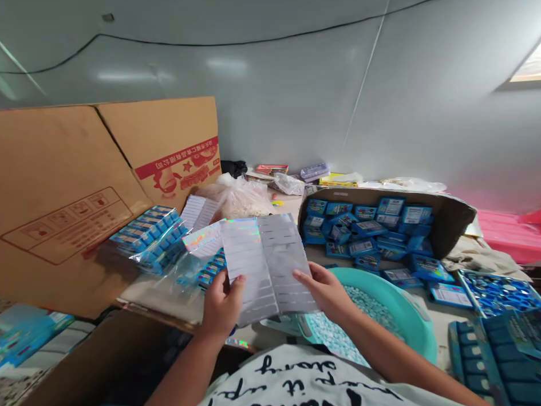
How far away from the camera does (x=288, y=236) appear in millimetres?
387

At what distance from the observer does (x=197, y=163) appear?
826 millimetres

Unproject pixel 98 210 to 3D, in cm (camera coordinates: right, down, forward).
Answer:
(-47.3, 2.6, 46.1)

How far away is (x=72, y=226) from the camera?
415 millimetres

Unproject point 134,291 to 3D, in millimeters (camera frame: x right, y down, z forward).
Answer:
(-501, 434, 627)

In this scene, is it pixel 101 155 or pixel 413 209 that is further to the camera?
pixel 413 209

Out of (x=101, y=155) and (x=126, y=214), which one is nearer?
(x=101, y=155)

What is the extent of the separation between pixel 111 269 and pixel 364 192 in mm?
993

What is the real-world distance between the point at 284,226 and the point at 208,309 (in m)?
0.236

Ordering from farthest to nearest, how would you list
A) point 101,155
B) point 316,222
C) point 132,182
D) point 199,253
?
point 316,222 → point 199,253 → point 132,182 → point 101,155

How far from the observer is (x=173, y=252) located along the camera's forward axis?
2.358 feet

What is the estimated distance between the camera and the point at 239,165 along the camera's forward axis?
1.282 metres

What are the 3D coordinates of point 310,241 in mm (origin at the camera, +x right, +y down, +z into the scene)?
(165, 210, 755)

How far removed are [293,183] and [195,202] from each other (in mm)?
590

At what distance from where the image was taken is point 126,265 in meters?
0.622

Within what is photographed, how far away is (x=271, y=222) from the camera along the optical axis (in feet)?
1.295

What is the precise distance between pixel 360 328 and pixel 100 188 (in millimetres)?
684

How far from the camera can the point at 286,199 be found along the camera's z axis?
1.140 m

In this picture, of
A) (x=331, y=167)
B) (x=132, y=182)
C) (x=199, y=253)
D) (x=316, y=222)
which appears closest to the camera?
(x=132, y=182)

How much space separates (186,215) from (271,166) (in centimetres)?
74.7

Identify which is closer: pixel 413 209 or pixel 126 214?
pixel 126 214

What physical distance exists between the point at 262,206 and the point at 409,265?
67.3cm

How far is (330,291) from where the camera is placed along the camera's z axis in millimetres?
309
